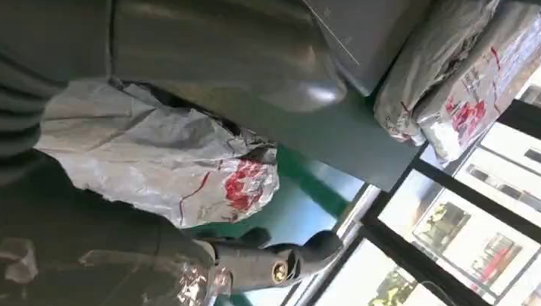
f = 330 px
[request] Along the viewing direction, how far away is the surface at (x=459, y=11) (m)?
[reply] about 0.406m
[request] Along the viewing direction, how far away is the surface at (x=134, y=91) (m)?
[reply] about 0.261m
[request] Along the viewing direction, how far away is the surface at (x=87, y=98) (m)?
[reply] about 0.232m
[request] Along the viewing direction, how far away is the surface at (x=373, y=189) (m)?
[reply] about 0.826m
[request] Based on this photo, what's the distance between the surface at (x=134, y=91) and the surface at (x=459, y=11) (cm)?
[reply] about 39.0cm
